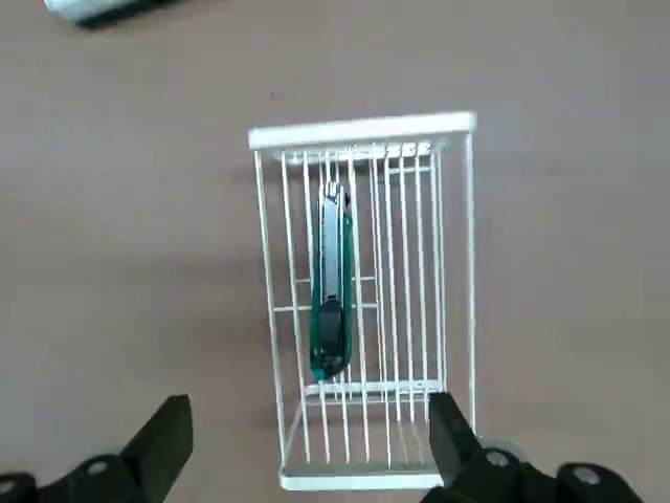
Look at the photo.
Along the camera's viewing axis, the knife at [330, 288] is 390 mm out.
A string stretched from pixel [221, 349] to the knife at [330, 288] would measure 227 mm.
From the lens, pixel [226, 413] is about 548 mm away.
